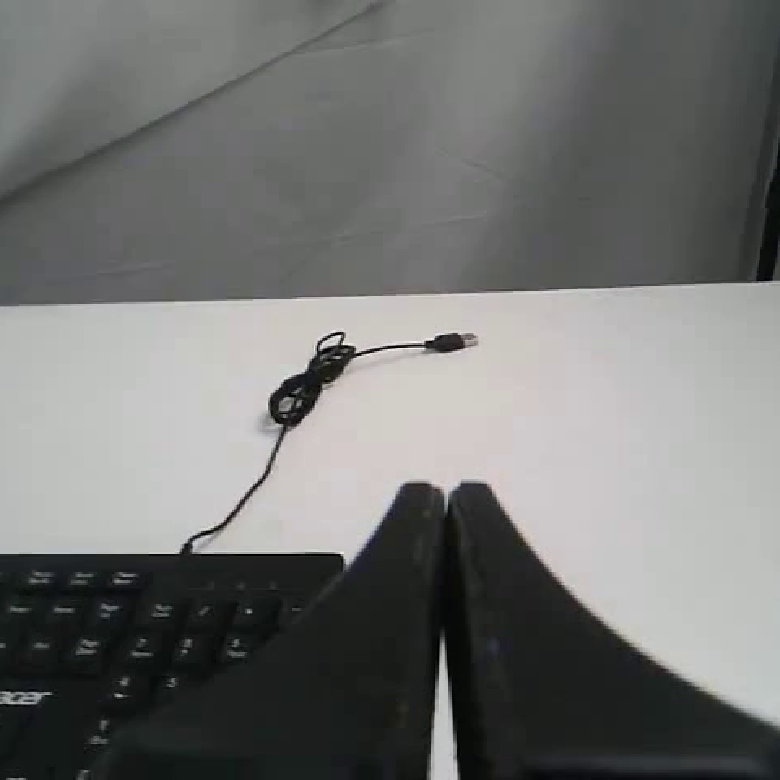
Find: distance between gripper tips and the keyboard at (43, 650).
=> approx. 274 mm
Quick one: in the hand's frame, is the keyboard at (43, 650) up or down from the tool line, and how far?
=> down: 151 mm
